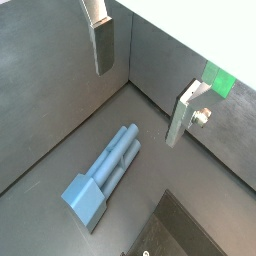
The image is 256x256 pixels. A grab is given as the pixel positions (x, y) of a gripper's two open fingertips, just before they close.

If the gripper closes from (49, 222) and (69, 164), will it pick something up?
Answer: No

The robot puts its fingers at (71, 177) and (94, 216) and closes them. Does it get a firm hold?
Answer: No

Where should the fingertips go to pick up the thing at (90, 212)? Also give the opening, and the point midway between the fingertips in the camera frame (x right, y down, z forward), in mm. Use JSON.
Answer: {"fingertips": [[66, 218], [96, 176]], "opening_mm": 64, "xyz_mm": [-67, 79, 246]}

